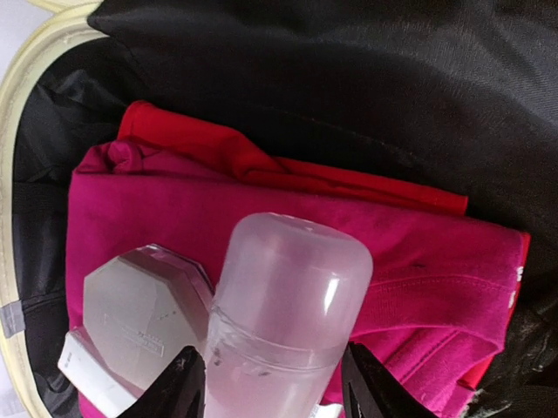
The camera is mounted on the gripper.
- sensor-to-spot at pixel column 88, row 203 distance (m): 0.14
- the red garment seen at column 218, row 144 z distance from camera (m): 0.14
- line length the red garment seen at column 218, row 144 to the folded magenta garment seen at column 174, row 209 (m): 0.04
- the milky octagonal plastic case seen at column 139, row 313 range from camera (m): 0.11
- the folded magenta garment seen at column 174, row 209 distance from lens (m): 0.13
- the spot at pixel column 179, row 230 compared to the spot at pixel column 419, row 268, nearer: spot at pixel column 419, row 268
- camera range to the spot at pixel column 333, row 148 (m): 0.12
